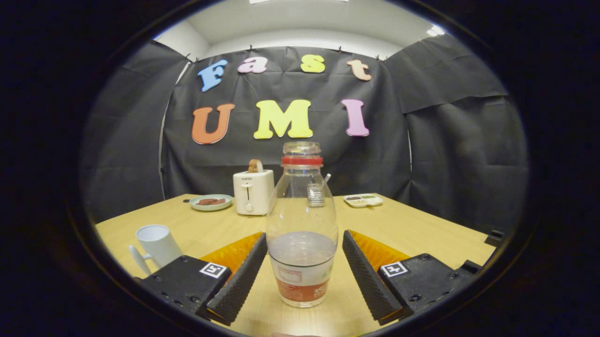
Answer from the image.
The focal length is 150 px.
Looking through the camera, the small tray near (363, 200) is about 59 cm away.
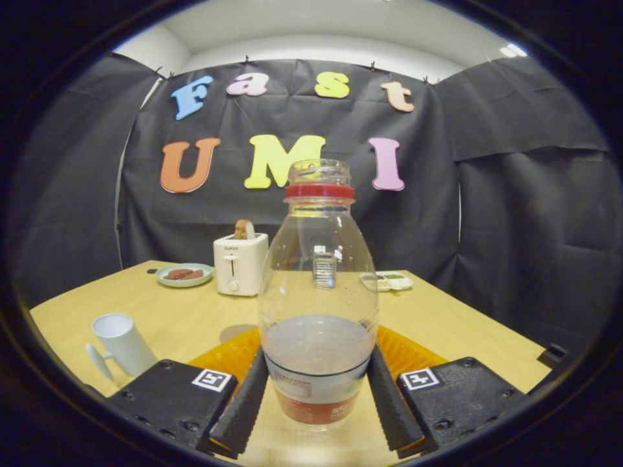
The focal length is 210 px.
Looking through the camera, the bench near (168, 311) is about 35 cm away.
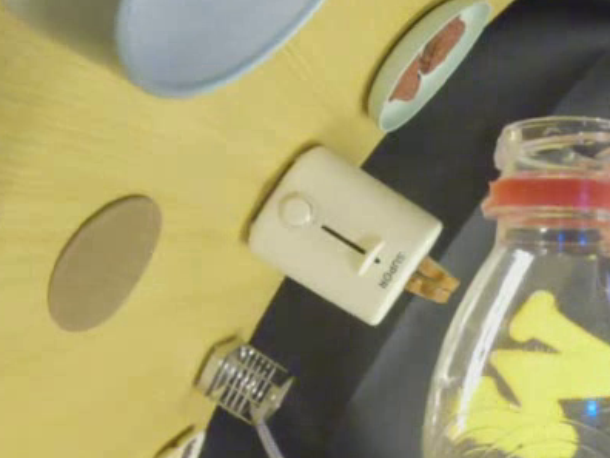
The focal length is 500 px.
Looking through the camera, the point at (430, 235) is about 43 cm away.
